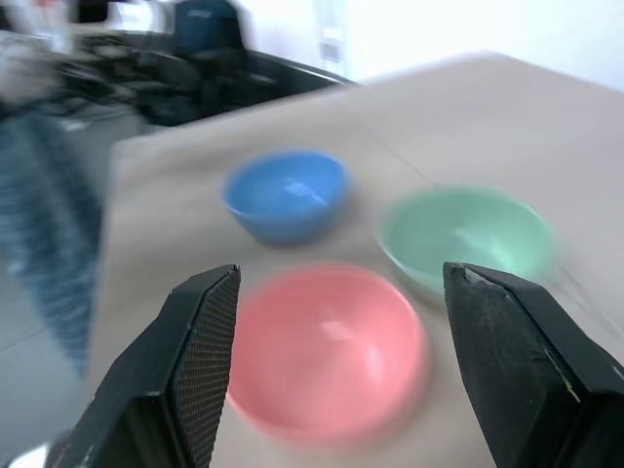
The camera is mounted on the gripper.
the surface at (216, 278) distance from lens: 3.5 inches
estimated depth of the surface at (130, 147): 28.1 inches
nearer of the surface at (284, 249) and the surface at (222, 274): the surface at (222, 274)
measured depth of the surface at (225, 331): 3.5 inches
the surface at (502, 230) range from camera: 13.6 inches
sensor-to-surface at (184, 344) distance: 2.5 inches
